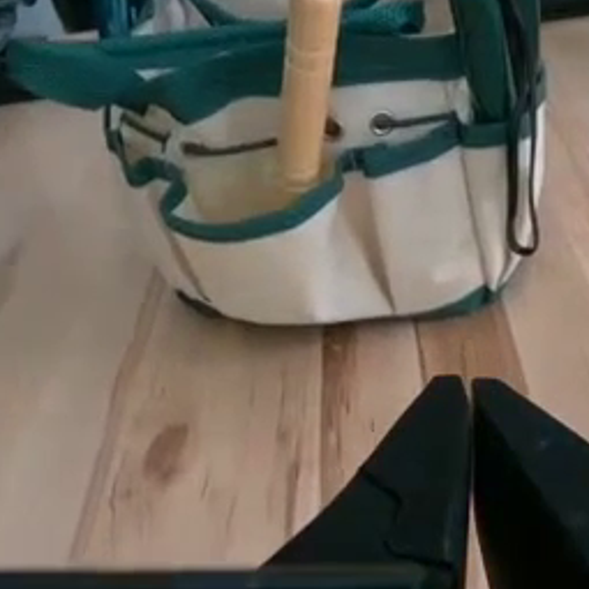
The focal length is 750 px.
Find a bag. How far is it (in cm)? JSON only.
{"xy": [400, 243], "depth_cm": 31.2}
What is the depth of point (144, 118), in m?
0.294
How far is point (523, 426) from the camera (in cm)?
8.6
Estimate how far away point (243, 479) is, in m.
0.295
